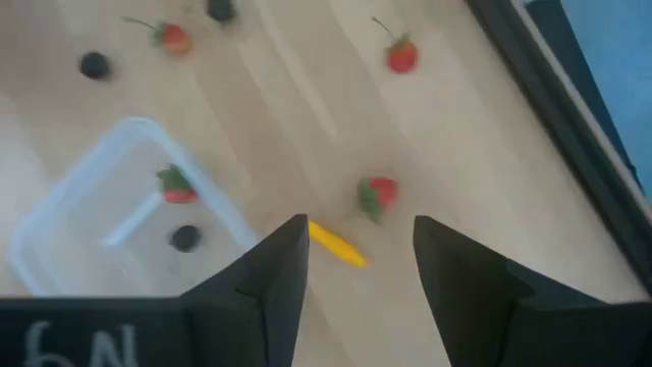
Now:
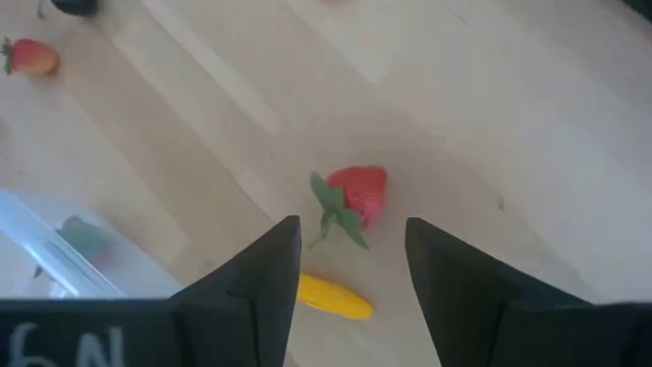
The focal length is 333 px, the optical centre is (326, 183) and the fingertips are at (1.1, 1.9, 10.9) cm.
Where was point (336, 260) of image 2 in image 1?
[354, 229]
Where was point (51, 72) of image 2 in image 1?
[183, 52]
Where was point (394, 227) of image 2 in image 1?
[397, 216]
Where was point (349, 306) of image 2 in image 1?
[358, 257]
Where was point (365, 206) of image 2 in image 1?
[385, 201]
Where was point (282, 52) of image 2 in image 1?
[353, 93]
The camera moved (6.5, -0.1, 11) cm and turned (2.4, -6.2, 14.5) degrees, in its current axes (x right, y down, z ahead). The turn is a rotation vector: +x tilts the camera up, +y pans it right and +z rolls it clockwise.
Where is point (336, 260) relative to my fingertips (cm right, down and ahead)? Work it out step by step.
In image 1: (354, 229)
Lens distortion: small
With the camera's turn undone = (354, 229) rotated by (-2.4, 6.2, -14.5) degrees = (403, 231)
Parallax in x = 403 - 336 = 67 px
Pixels from centre = 403 - 326 = 77 px
Depth = (focal length × move right - pixels from centre × move ahead) / parallax = (333 × 6.5 - 77 × 11) / 67 = (2164.5 - 847) / 67 = 1317.5 / 67 = 19.7 cm
Right of the camera = (x - centre x) × depth / focal length = (336 - 326) × 19.7 / 333 = 0.6 cm
Down from the camera = (y - centre y) × depth / focal length = (260 - 183) × 19.7 / 333 = 4.6 cm
From the fingertips = (right, down, depth) - fingertips = (0.6, 4.6, 19.7) - (1.1, 1.9, 10.9) = (-0.5, 2.7, 8.8) cm
If I closed now, would that point be between the fingertips? no
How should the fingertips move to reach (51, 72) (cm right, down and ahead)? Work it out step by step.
In image 1: (183, 52)
Lens distortion: small
With the camera's turn undone = (183, 52) rotated by (-2.4, 6.2, -14.5) degrees = (201, 106)
Parallax in x = 201 - 51 = 150 px
Pixels from centre = 201 - 326 = -125 px
Depth = (focal length × move right - pixels from centre × move ahead) / parallax = (333 × 6.5 - (-125) × 11) / 150 = (2164.5 - (-1375)) / 150 = 3539.5 / 150 = 23.6 cm
Right of the camera ≈ -19.7 cm
Down from the camera ≈ -8.0 cm
From the fingertips = (right, down, depth) - fingertips = (-19.7, -8.0, 23.6) - (1.1, 1.9, 10.9) = (-20.8, -9.9, 12.7) cm
If I closed now, would that point be between the fingertips? no
